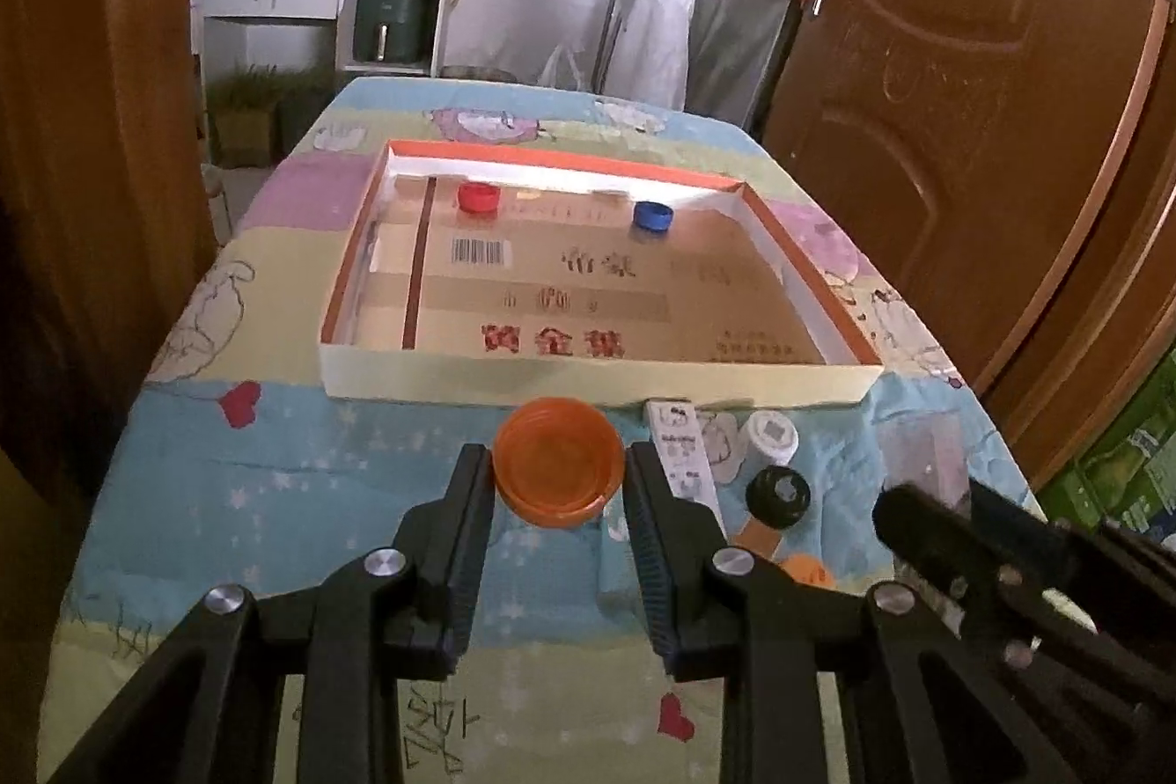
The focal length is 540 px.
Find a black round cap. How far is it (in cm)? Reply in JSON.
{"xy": [779, 493], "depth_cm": 22.1}
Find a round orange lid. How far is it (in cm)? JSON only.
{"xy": [559, 471], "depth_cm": 11.7}
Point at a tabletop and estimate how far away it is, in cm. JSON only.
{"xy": [286, 497], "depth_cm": 18.6}
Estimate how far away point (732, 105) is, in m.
1.479
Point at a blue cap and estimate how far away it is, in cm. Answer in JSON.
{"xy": [653, 217], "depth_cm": 38.9}
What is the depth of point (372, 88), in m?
0.579
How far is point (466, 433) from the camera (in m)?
0.232
